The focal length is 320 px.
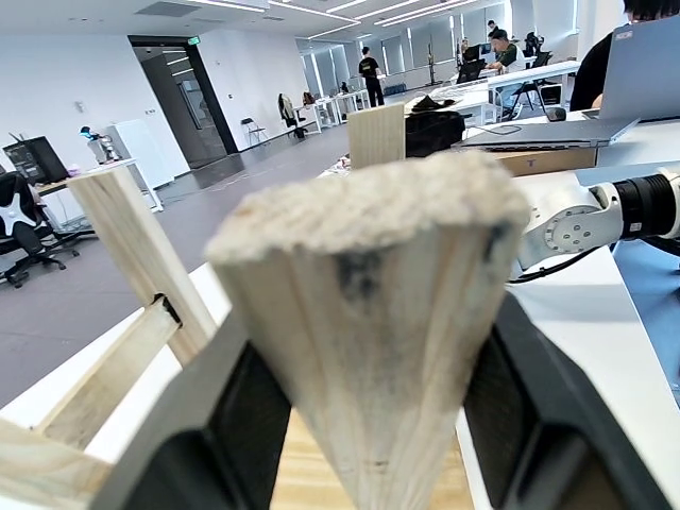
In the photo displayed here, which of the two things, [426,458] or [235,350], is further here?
[426,458]

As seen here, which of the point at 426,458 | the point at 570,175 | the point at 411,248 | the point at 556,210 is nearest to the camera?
the point at 411,248

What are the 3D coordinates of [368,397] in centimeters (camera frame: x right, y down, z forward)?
(0.2, 2.8, 7.1)

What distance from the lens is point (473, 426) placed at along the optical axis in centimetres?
7.3

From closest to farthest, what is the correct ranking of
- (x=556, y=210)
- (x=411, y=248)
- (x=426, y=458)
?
(x=411, y=248)
(x=426, y=458)
(x=556, y=210)

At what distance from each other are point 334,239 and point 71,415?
0.165 m

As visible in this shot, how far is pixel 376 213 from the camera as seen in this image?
0.056 m

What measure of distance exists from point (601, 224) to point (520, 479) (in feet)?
1.056

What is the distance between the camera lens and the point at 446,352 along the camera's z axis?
0.063 metres

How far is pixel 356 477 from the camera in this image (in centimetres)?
9.7

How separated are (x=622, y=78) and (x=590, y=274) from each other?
755 mm

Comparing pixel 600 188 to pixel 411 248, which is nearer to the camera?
pixel 411 248

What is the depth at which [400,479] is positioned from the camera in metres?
0.099

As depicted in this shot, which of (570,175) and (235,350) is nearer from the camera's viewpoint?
(235,350)

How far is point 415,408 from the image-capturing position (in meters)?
0.075

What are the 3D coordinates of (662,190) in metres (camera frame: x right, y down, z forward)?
(0.276, -0.074, 0.291)

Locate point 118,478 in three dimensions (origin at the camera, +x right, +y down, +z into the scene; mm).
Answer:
(-35, 30, 46)

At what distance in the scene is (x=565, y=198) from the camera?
306 millimetres

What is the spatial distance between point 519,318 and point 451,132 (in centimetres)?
93.5

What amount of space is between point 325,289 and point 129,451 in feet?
0.127

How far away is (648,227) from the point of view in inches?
11.84

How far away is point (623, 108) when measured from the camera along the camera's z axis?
2.760 feet

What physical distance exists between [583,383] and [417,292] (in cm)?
3.3
